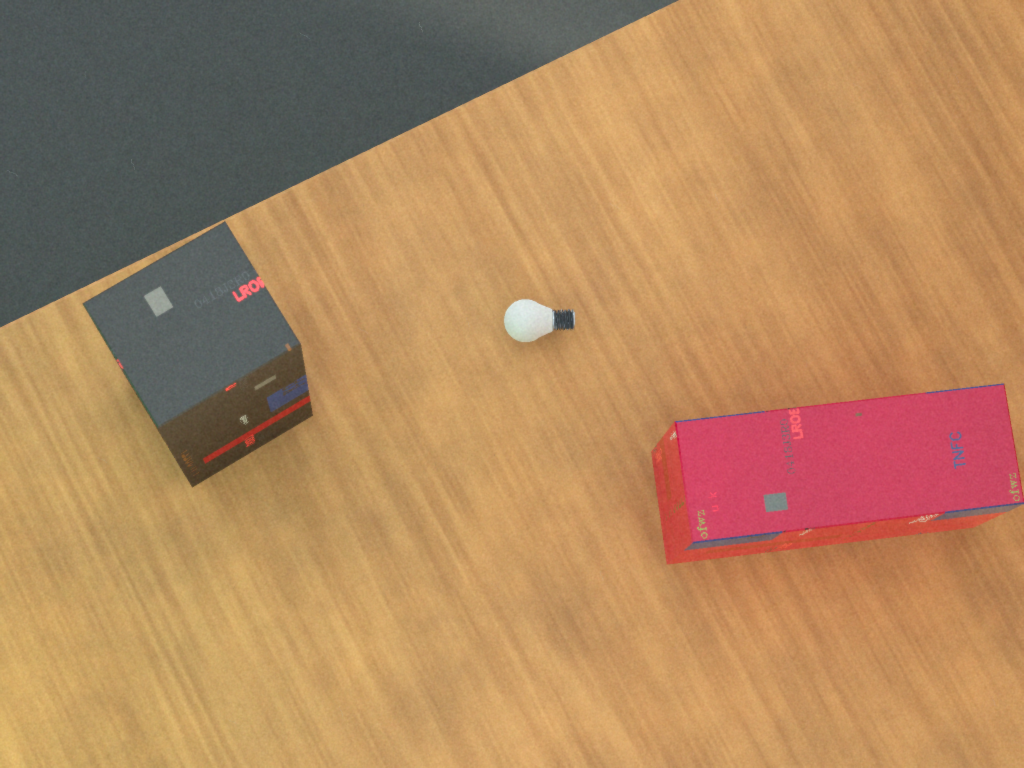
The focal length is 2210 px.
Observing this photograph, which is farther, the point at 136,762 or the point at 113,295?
the point at 136,762

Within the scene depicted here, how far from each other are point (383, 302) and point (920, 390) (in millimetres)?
292

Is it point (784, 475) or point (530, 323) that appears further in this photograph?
point (530, 323)

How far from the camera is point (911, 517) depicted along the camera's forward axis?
3.542 ft

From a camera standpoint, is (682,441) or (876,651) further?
(876,651)

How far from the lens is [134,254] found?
1.97m

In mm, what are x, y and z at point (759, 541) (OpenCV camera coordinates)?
(123, 78, 1102)

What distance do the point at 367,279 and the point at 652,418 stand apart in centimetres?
16.9

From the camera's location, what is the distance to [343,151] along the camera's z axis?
199.9cm

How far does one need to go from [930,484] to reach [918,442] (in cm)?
2.1

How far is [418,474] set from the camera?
3.822ft

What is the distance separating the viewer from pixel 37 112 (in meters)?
1.99

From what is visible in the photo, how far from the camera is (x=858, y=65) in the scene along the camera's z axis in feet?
4.01

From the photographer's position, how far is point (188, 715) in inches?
44.67

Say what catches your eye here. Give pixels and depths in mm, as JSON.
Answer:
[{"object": "bulb", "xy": [535, 320], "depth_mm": 1162}]

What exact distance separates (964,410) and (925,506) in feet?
0.17

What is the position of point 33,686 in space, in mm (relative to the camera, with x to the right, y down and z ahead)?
(-245, 155, 1133)

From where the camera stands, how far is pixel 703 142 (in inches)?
47.58
